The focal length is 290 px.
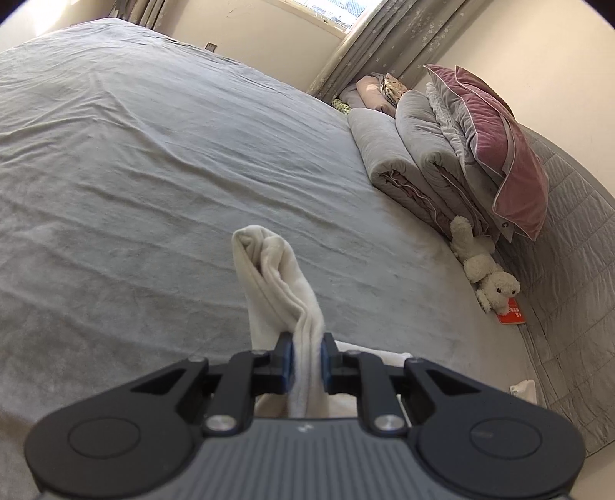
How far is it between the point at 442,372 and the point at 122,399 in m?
0.098

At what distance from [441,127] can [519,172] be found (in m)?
0.378

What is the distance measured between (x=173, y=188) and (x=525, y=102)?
1.828 metres

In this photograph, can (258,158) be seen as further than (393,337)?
Yes

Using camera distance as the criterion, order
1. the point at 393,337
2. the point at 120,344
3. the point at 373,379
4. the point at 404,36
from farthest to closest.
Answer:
the point at 404,36 > the point at 393,337 > the point at 120,344 > the point at 373,379

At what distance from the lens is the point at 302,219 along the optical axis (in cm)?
49.0

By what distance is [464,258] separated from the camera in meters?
0.797

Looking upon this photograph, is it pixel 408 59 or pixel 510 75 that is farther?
pixel 408 59

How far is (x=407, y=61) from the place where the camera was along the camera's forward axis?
6.112 ft

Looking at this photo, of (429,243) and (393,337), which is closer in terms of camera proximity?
(393,337)

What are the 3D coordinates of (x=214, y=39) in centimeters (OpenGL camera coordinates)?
(-73.3, 187.3, -166.6)

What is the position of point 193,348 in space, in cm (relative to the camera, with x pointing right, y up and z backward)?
(-10.6, -7.3, -25.3)

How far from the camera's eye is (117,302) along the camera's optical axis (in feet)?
0.763

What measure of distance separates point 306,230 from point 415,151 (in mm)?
543

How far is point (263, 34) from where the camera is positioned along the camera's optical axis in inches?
66.83

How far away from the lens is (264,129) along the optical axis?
672 mm

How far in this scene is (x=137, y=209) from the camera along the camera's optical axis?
0.310 m

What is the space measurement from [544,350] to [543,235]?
456 mm

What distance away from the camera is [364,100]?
1.733 m

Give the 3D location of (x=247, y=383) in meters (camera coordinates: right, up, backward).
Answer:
(-0.017, -0.034, -0.081)

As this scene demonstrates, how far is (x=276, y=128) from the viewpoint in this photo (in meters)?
0.712

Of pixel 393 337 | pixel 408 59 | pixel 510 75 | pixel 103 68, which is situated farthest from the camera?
pixel 408 59

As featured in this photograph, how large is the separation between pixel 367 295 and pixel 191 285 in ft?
0.909
